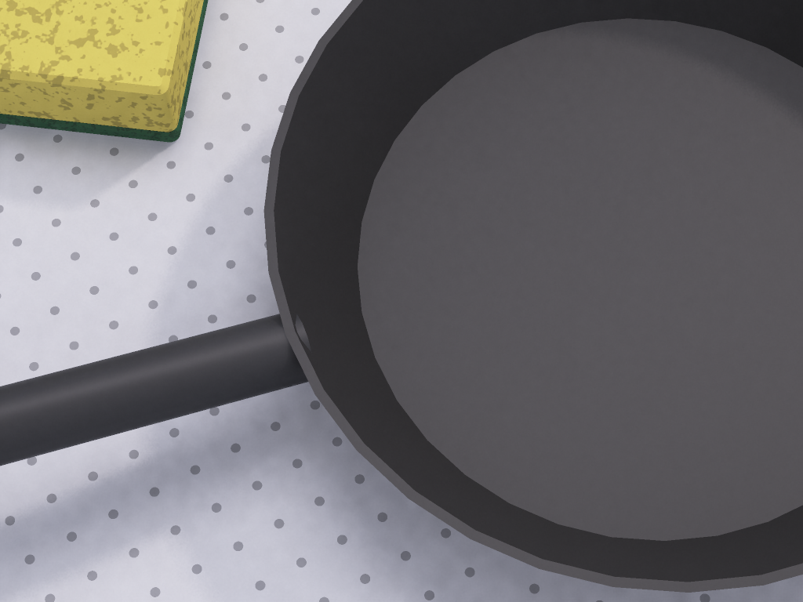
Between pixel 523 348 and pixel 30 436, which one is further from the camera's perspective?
pixel 523 348

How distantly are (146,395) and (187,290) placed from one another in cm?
7.6

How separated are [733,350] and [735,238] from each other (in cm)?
4.0

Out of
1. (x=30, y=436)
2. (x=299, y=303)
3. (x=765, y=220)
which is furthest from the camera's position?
(x=765, y=220)

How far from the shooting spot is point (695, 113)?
2.017ft

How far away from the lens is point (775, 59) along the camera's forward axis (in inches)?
24.53

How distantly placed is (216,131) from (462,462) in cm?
14.4

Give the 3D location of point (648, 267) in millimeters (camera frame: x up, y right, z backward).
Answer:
(11, 80, -592)

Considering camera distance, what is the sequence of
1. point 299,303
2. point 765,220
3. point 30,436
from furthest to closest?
point 765,220
point 299,303
point 30,436

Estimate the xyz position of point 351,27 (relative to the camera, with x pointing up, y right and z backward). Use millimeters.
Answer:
(87, -16, -586)

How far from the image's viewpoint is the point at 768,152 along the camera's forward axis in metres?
0.61

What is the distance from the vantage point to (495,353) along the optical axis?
1.904 feet

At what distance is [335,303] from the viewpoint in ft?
1.88

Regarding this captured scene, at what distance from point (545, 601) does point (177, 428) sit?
0.13 meters

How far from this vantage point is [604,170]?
1.990 feet

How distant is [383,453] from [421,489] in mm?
16

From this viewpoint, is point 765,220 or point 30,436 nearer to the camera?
point 30,436

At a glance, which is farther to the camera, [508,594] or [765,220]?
[765,220]

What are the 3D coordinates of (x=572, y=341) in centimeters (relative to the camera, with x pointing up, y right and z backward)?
(-1.3, 5.4, -58.2)

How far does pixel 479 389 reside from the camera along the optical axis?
57.5cm

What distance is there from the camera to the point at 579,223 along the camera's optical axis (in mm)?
599

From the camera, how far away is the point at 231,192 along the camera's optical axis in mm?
609

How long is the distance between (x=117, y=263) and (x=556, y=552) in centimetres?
17.8
